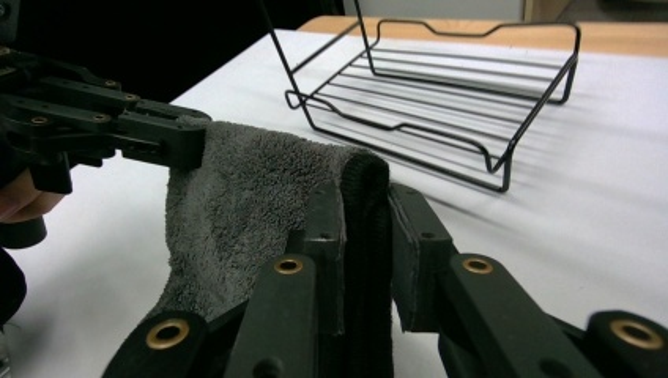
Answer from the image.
**What is the Euclidean distance between the towel @ <244, 197> and point <260, 156>? I need it in metres. Answer in JSON.**
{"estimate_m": 0.018}

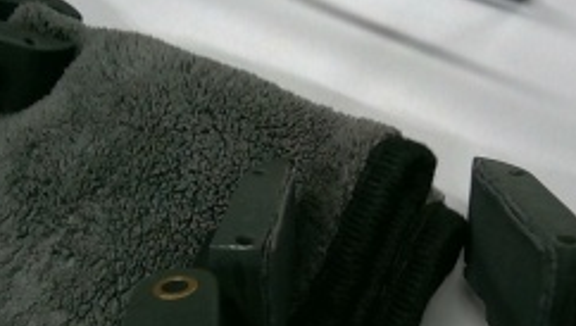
**What is the Euclidean distance between the towel @ <51, 191> and point <89, 86>? I need it in metres. Answer in JSON.**
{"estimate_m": 0.030}

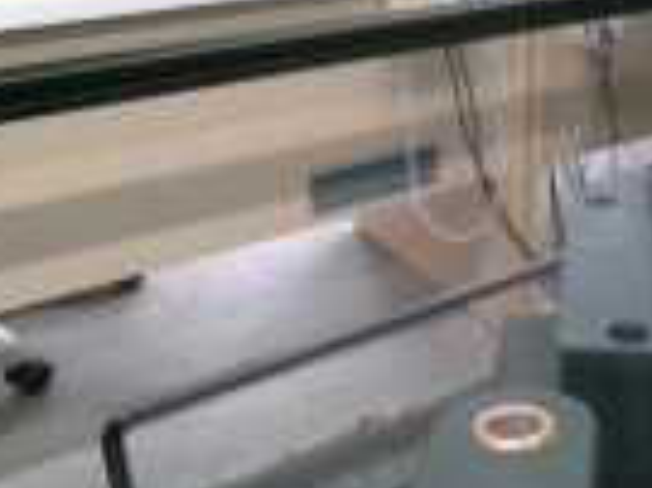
**What is the Euclidean distance between point <427, 118> and point <253, 26>? I need it in metres. Answer in JSON.**
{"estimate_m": 0.332}

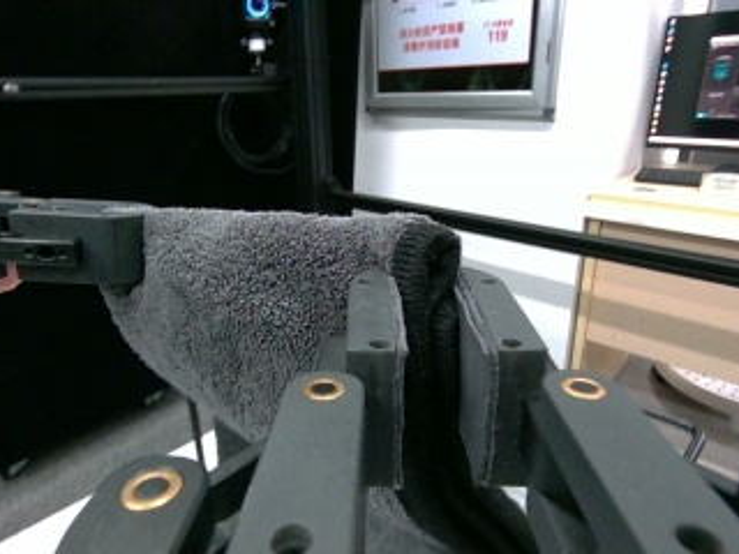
**What is the Euclidean distance between the towel @ <259, 305> and point <359, 165>? I need it in metres. Answer in JSON.**
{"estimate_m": 1.654}

